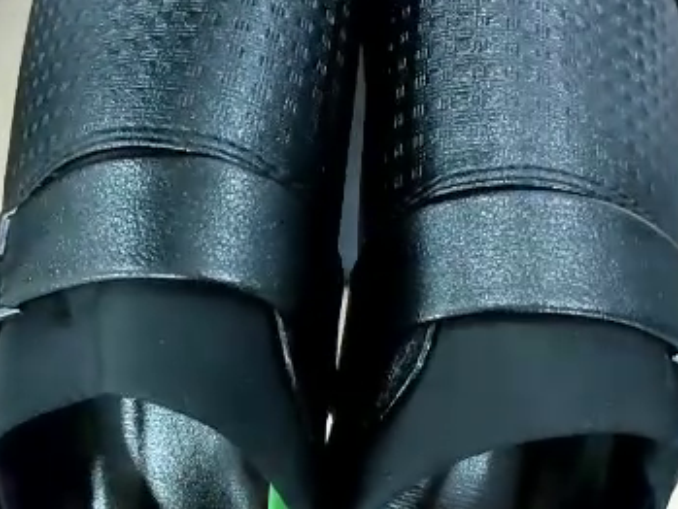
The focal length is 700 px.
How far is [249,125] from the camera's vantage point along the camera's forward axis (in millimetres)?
120

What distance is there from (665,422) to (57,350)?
0.098 metres

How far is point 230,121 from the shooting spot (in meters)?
0.119

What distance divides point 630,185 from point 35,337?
10.5 cm

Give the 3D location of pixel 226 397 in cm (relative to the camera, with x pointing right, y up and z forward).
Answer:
(-1.7, -2.1, 10.3)

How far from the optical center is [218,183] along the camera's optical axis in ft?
0.376

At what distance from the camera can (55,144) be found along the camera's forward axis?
12.0 centimetres

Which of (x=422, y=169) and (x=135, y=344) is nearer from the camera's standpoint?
(x=135, y=344)

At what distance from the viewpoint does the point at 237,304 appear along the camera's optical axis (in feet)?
0.361

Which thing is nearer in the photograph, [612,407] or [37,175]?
[612,407]

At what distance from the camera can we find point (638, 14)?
12.6cm

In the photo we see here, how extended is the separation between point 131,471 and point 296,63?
0.288ft

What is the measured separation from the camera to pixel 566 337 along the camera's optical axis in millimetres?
104

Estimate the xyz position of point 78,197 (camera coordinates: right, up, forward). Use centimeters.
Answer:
(-4.4, 1.0, 11.3)

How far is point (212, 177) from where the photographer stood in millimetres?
115

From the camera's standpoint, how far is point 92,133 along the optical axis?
0.118 meters

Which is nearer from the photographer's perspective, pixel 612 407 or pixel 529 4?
pixel 612 407

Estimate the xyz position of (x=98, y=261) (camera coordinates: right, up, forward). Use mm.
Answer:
(-38, -1, 107)

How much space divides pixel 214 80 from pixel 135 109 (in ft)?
0.048

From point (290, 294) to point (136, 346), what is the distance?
0.092ft

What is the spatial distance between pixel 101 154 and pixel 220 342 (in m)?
0.039
